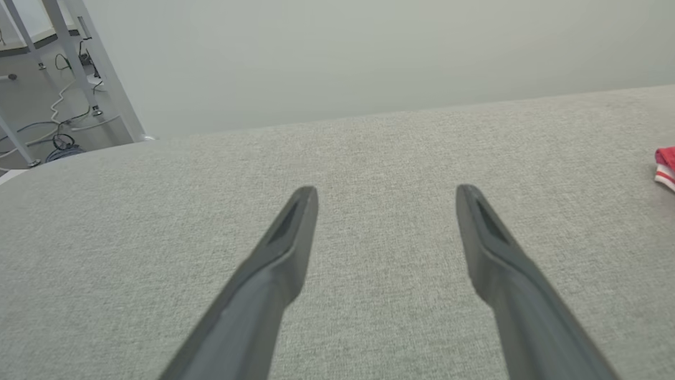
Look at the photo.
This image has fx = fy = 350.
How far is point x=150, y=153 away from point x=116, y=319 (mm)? around 217 mm
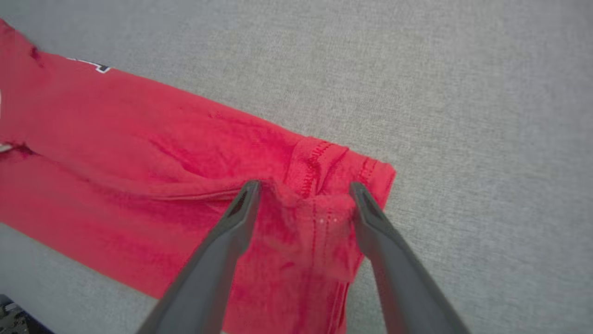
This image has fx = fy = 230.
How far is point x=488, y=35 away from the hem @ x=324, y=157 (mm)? around 165 mm
